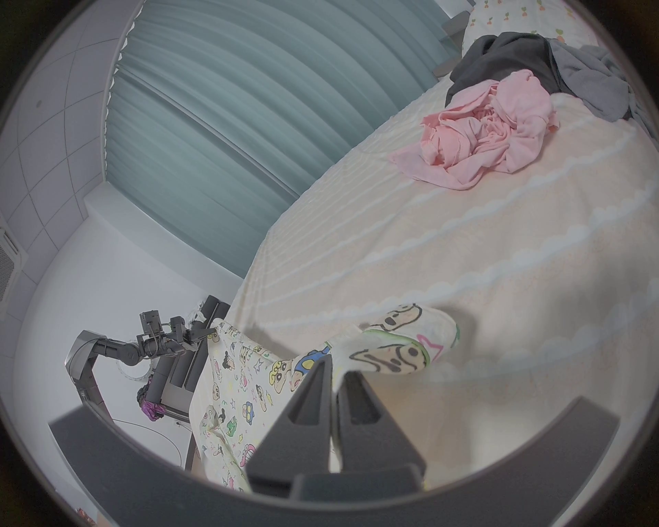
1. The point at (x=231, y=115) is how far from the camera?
37.2 inches
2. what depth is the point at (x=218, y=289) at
84.6 inches
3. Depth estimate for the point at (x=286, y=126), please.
39.9 inches
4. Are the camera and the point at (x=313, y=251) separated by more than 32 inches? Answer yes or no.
no
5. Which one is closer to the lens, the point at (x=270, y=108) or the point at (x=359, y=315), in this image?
the point at (x=359, y=315)
